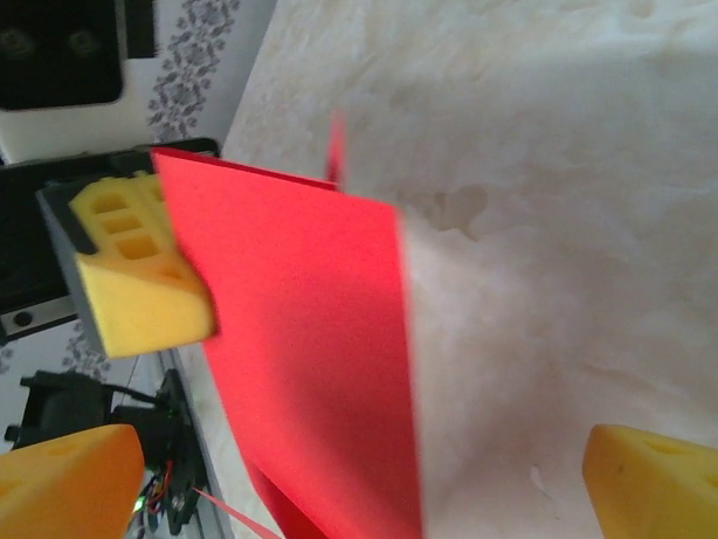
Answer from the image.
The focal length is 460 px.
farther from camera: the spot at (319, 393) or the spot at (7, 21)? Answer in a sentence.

The spot at (7, 21) is deeper.

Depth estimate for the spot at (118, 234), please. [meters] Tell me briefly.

0.136 meters or so.

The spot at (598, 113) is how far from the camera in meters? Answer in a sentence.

I'd estimate 0.185 meters.

